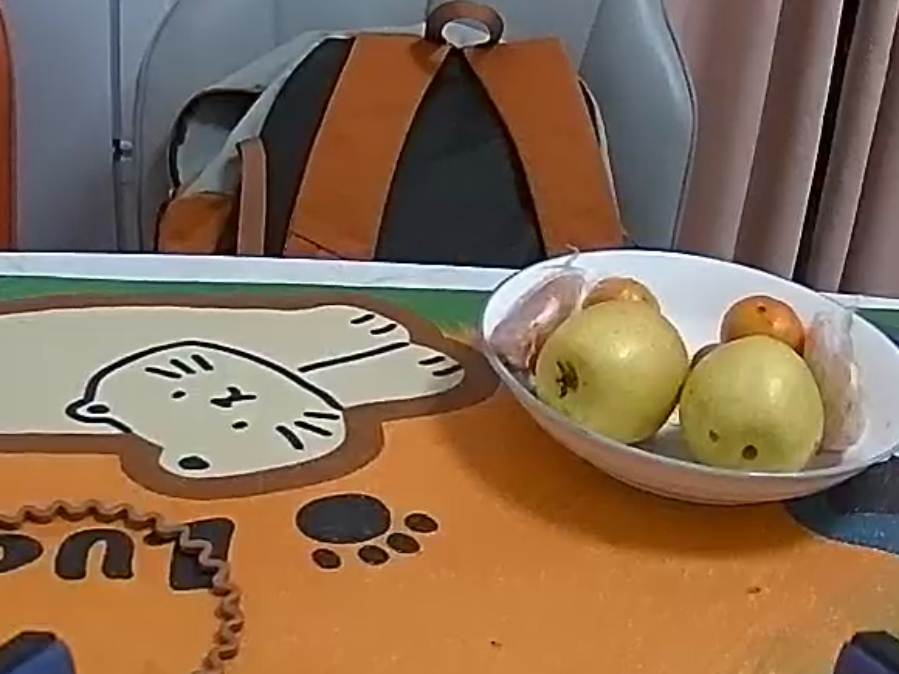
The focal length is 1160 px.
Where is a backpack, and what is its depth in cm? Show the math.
Pixel: (450, 141)
Opposite edges: (177, 121), (603, 139)
Apparent size = √((603 - 177)² + (139 - 121)²) = 426 px
True size ≈ 34.8 cm
Depth = focal length · true size / apparent size = 1160 · 34.8 / 426 = 94.8 cm
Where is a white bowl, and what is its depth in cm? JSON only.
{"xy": [699, 288], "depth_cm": 60.2}
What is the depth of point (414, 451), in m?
0.500
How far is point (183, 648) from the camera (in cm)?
38.1
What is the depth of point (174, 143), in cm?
92.3
